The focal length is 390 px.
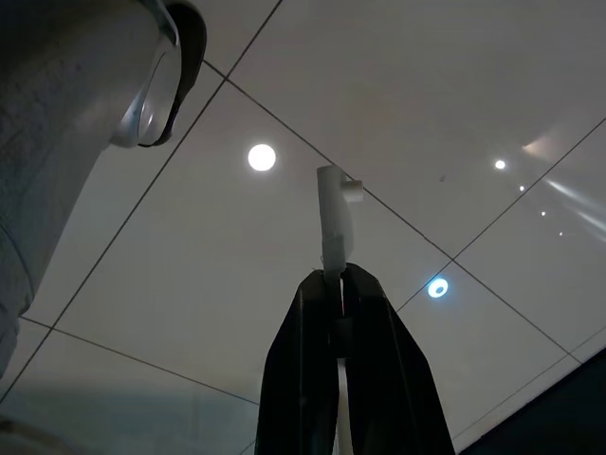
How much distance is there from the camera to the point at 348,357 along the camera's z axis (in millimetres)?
79

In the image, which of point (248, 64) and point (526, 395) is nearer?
point (248, 64)

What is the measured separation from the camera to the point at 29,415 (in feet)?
2.678

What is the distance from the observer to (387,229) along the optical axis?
0.727m

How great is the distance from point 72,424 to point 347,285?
1.001 metres

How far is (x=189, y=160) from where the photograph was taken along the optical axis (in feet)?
1.982

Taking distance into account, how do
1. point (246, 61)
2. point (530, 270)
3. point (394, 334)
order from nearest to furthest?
point (394, 334), point (246, 61), point (530, 270)

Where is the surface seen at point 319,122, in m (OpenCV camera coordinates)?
(0.025, -0.167, 0.606)

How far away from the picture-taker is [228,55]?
544 mm

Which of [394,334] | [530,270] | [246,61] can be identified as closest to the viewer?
[394,334]

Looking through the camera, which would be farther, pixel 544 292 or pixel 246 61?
pixel 544 292

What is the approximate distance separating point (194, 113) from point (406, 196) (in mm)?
392

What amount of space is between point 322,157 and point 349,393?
0.575m

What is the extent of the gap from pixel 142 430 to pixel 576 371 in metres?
1.059

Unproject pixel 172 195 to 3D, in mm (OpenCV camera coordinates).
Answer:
(-214, -52, 625)

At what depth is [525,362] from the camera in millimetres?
930

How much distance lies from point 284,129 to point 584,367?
0.952 m

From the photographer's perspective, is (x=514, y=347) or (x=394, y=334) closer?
(x=394, y=334)

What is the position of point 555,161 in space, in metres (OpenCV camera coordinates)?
(0.495, -0.129, 0.746)

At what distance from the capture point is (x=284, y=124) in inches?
23.72

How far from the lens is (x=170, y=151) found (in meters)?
0.593

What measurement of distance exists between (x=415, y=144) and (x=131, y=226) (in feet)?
1.642

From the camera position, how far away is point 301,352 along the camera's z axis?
0.241ft
